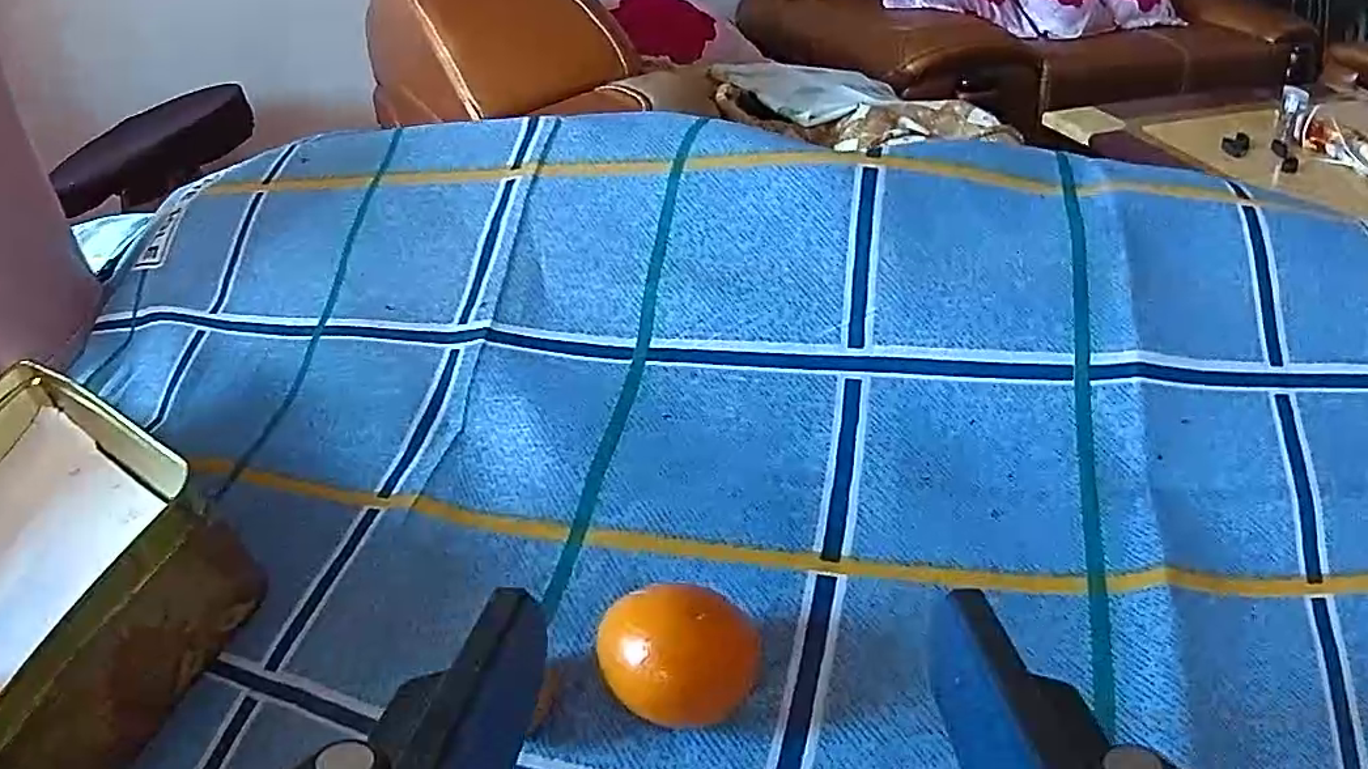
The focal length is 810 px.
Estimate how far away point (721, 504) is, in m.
0.246
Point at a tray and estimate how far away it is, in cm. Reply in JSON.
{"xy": [71, 675], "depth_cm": 15.6}
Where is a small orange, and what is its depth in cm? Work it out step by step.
Position in the image: (679, 655)
Endpoints: (596, 628), (758, 682)
Apparent size = √((758 - 596)² + (682 - 628)²) = 171 px
Actual size ≈ 4.1 cm
Depth = focal length × actual size / apparent size = 810 × 4.1 / 171 = 19.4 cm
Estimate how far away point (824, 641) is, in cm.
20.7
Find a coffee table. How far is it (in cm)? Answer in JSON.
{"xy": [1188, 137], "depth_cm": 131.1}
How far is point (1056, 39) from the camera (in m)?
2.048
